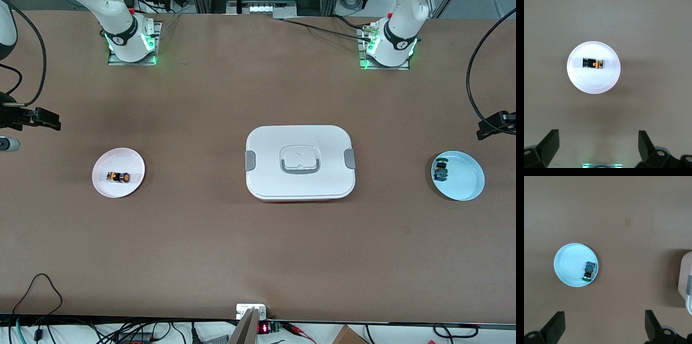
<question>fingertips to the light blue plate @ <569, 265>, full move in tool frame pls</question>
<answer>17.8 cm left, 1.0 cm up and 41.1 cm forward.</answer>
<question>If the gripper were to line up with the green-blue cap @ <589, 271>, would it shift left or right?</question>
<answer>Left.</answer>
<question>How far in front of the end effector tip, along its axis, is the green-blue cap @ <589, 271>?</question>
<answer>38.2 cm.</answer>
